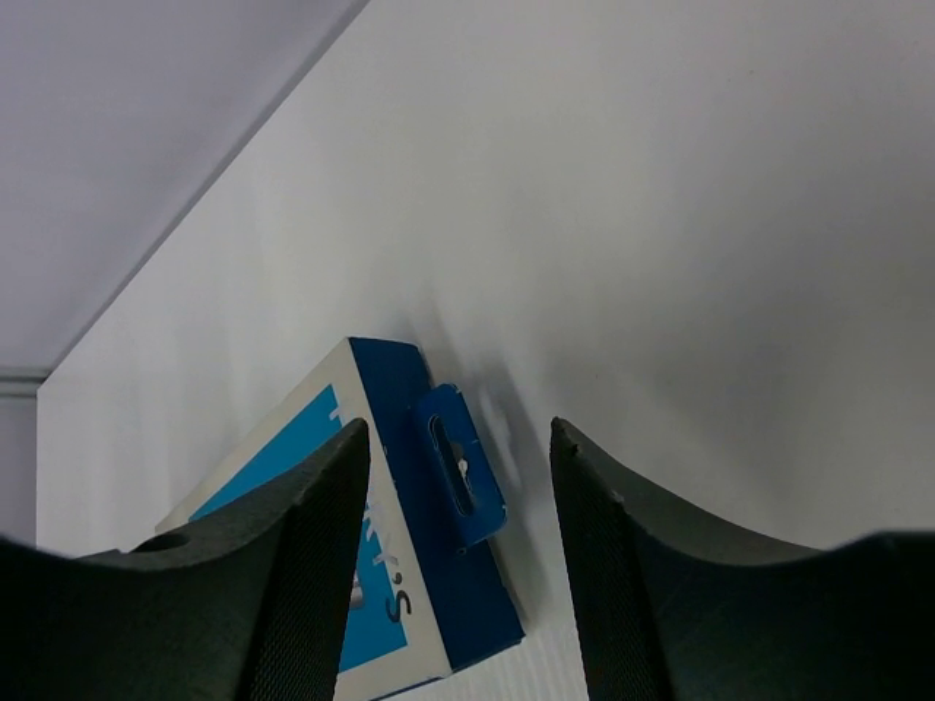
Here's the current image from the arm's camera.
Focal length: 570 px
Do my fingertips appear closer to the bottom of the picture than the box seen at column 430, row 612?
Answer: No.
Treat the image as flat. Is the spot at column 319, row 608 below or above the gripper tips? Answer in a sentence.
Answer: In the image, the spot at column 319, row 608 is below the gripper tips.
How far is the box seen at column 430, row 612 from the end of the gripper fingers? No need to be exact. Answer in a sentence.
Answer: Measured at the fingertips, my distance to the box is 0.06 meters.
